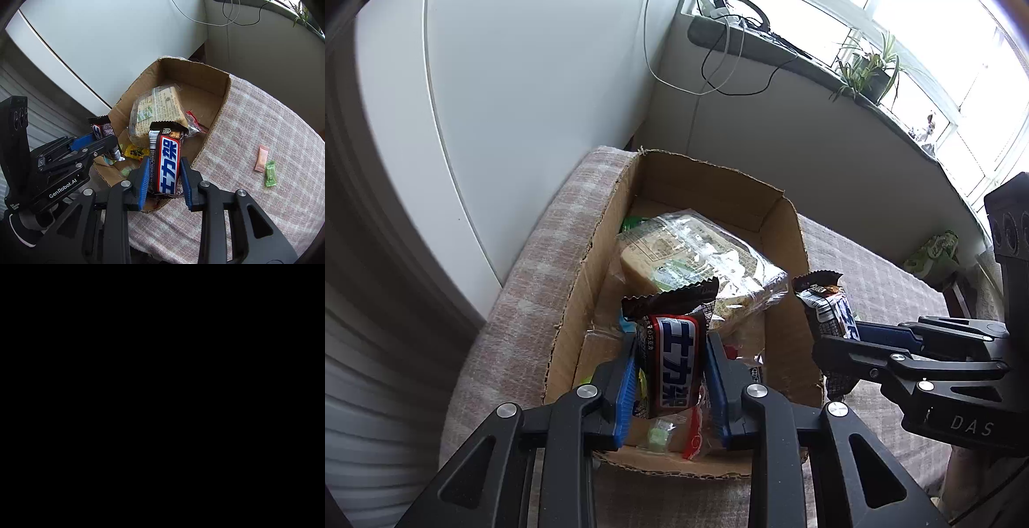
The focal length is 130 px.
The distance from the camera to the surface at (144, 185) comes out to 8.2 centimeters.
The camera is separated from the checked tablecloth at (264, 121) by 19.2 centimeters.
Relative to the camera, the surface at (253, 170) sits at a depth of 16.9 centimeters.
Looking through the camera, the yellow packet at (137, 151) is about 22.1 centimeters away.
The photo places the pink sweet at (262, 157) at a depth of 16.7 centimeters.
